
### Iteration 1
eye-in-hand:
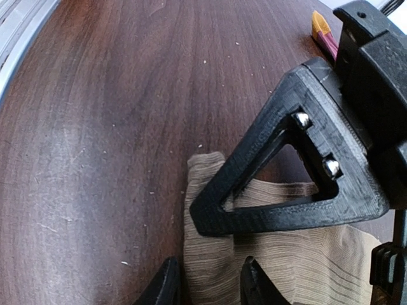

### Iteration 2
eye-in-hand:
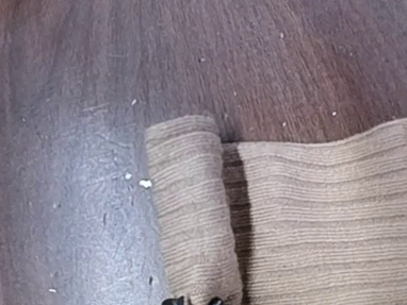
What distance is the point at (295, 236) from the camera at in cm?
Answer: roughly 10.6 cm
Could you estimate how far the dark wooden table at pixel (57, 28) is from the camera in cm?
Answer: roughly 15.4 cm
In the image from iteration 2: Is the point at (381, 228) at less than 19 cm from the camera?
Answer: yes
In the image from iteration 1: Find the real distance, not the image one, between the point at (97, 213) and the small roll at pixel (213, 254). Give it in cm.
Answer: roughly 6.0 cm
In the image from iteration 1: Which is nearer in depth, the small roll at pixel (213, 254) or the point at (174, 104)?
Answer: the small roll at pixel (213, 254)
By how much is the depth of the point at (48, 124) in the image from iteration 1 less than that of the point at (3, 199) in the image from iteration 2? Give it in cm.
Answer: 3.4 cm
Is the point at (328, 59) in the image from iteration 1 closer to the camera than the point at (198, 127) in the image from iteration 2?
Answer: no
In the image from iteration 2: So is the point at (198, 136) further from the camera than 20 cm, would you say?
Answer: no
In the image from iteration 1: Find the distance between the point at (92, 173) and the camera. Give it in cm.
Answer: roughly 9.7 cm
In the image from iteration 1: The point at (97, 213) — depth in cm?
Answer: roughly 9.1 cm
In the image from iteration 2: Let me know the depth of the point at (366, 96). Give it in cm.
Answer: roughly 11.7 cm
